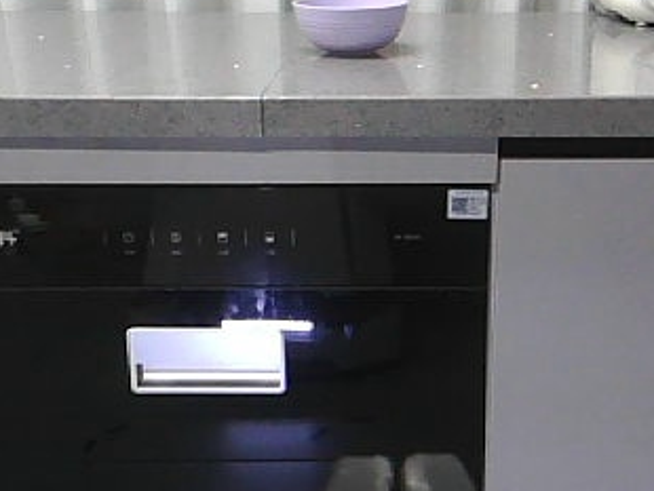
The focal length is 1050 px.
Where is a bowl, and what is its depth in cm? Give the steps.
Position in the image: (342, 22)
Endpoints: (298, 24), (401, 24)
Apparent span = 401 − 298 = 103 px
True span ≈ 11.6 cm
Distance = focal length × true span / apparent span = 1050 × 11.6 / 103 = 118.3 cm
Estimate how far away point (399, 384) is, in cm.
110.3
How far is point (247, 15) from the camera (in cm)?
152.8
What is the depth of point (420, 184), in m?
1.020
